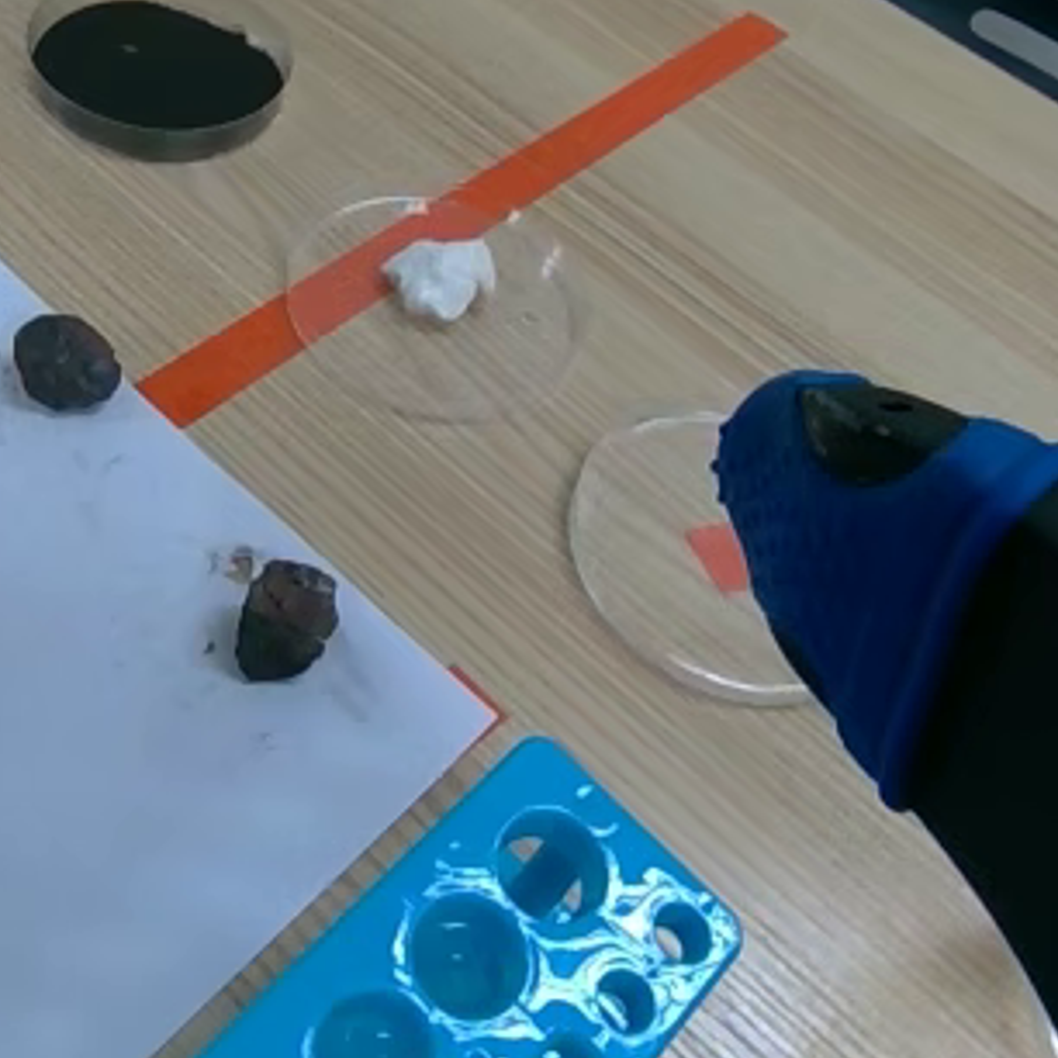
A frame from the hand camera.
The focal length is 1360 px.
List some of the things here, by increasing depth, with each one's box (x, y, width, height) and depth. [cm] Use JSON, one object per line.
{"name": "dark rock", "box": [235, 560, 104, 121], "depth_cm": 31.6}
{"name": "dark rock", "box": [14, 315, 107, 96], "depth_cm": 35.5}
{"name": "clear glass dish", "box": [567, 411, 242, 294], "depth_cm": 36.7}
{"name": "white chunk", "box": [384, 239, 110, 86], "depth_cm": 40.3}
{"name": "clear glass dish", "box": [287, 197, 297, 225], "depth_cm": 40.7}

